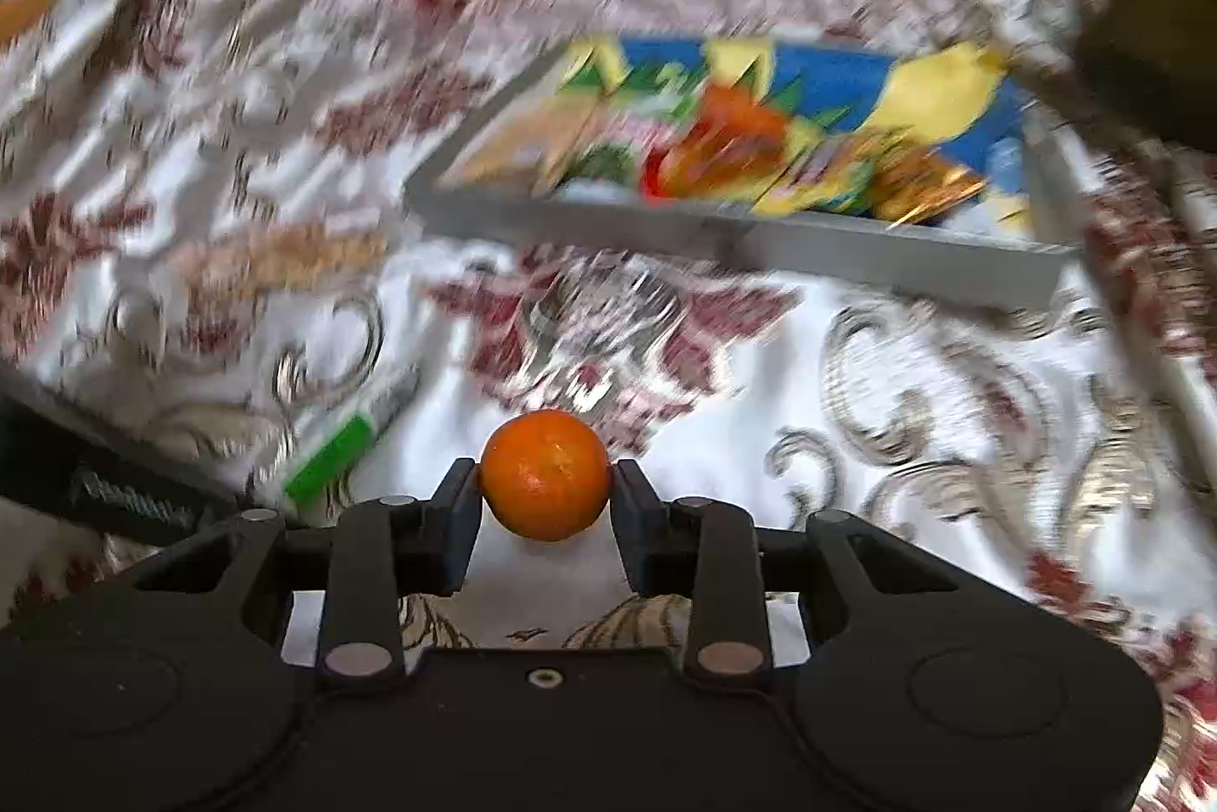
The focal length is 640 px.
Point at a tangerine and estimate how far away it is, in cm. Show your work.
Position in the image: (545, 467)
Edges: (517, 417), (575, 533)
Size in the image = sqrt((575 - 517)**2 + (533 - 417)**2) = 130 px
Actual size ~ 3.0 cm
Distance from the camera = focal length * actual size / size in the image = 640 * 3.0 / 130 = 14.8 cm
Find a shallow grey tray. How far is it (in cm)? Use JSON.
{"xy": [964, 269], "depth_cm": 24.1}
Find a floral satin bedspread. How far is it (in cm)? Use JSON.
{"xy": [173, 223], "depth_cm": 35.7}
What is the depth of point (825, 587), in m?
0.07
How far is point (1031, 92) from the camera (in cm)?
32.2
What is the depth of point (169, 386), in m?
0.26
